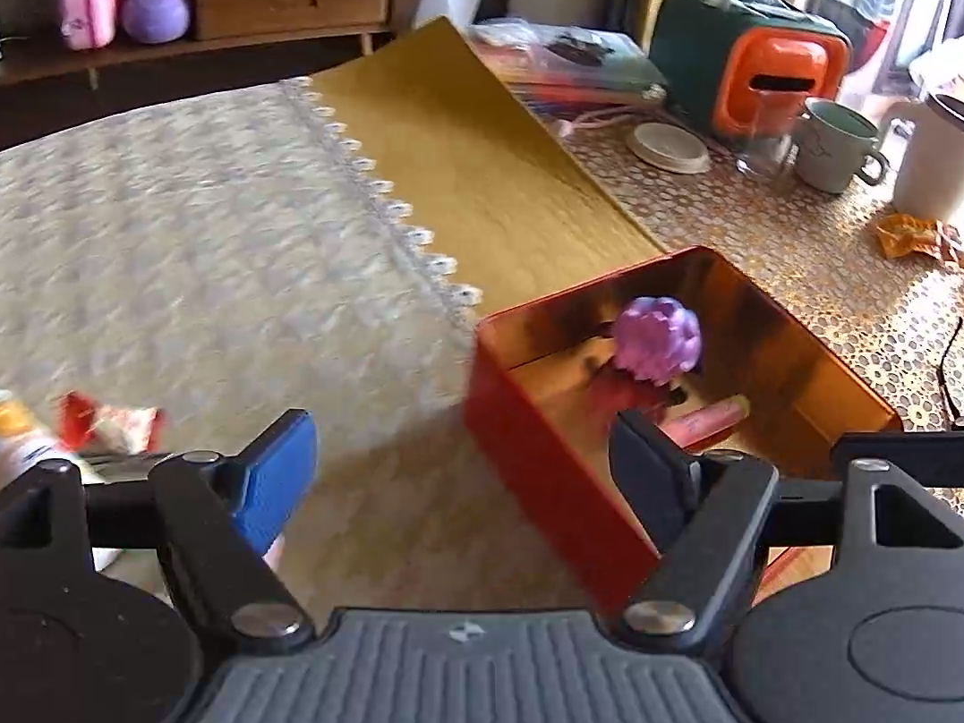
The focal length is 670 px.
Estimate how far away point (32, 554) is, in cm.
6.2
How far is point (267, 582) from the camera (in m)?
0.07
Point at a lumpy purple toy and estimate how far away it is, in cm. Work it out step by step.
Pixel: (657, 334)
Edges: (656, 298), (656, 384)
Size in pixels = 384 − 298 = 86 px
Actual size ≈ 4.9 cm
Depth = focal length × actual size / size in pixels = 670 × 4.9 / 86 = 38.2 cm
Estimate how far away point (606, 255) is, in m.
0.50
